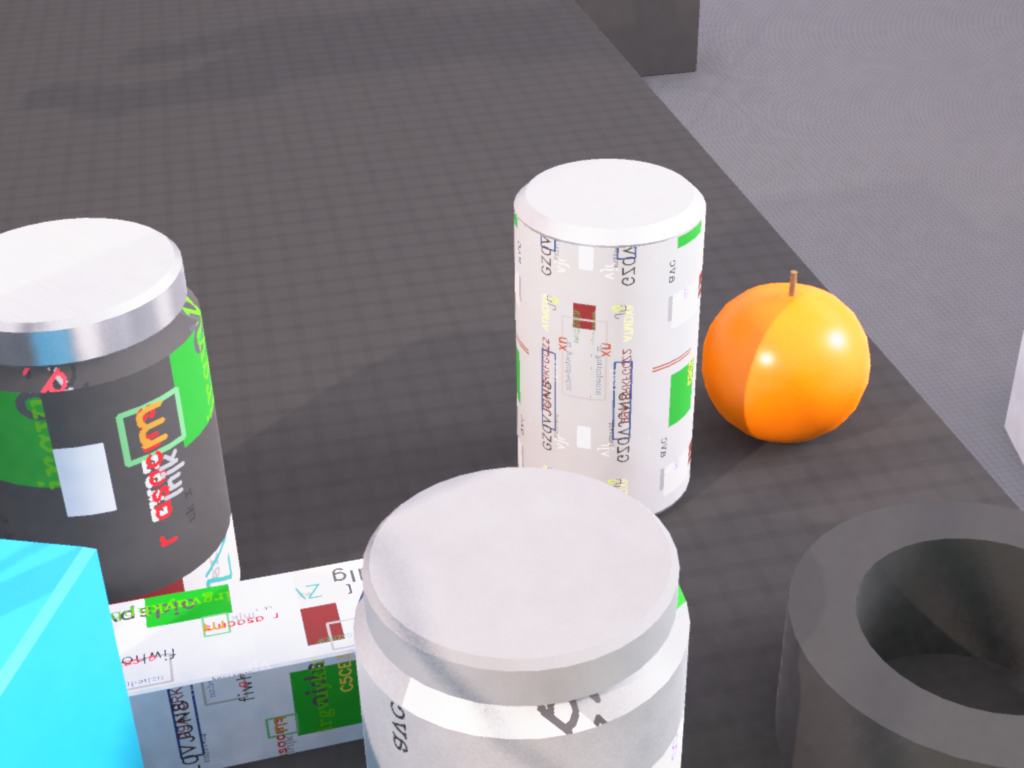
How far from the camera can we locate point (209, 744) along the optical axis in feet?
1.388

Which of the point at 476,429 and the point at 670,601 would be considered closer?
the point at 670,601

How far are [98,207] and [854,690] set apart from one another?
53.5cm

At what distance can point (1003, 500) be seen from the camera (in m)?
0.537

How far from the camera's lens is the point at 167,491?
438 millimetres

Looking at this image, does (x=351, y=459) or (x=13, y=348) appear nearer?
(x=13, y=348)

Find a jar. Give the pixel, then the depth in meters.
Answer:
[521, 628], 0.334 meters

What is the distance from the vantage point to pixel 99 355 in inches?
16.01

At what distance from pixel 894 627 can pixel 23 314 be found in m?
0.285

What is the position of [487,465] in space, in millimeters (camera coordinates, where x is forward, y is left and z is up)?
(563, 10, -32)

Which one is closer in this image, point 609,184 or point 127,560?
point 127,560

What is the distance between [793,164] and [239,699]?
9.115 ft

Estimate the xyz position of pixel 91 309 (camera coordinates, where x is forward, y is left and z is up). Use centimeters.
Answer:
(40.4, 12.0, 2.1)

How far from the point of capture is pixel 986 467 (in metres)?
2.093

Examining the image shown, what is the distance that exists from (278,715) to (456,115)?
53.2cm

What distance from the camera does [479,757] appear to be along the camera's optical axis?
33.6 cm

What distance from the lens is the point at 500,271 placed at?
704mm

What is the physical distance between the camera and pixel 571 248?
466 millimetres
